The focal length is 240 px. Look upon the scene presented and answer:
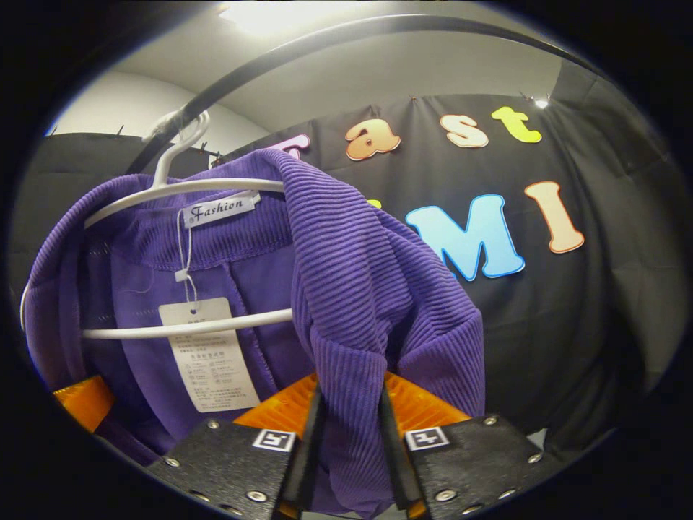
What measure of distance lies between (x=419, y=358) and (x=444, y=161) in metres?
0.831

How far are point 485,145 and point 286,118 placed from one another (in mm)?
2432

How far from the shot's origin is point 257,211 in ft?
0.422

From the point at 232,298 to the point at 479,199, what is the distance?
790mm

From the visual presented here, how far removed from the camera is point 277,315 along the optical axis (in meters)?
0.124

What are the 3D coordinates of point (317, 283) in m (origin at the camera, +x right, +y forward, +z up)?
(-0.013, 0.105, -0.012)

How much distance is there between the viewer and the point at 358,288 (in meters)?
0.109

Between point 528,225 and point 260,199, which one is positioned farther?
point 528,225

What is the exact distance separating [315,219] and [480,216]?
725mm

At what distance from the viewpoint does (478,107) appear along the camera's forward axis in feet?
2.299

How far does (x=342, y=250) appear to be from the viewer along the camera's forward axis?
11.1cm

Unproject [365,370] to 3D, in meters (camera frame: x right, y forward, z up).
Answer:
(0.009, 0.100, -0.061)

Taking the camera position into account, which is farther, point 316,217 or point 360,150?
point 360,150

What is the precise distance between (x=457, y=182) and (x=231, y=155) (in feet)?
3.739

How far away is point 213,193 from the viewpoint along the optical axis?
12.8 cm

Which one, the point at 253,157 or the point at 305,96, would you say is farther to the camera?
the point at 305,96

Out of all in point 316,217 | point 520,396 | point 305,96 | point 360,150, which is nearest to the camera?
point 316,217

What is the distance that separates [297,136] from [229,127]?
1705 mm

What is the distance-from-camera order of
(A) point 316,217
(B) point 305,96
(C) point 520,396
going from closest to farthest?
(A) point 316,217 < (C) point 520,396 < (B) point 305,96

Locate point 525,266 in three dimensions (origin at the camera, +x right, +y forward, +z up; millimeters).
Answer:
(574, 578, -21)

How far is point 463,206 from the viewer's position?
68.3 centimetres

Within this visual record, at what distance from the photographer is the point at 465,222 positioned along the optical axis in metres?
0.673

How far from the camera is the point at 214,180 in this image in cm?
11.7
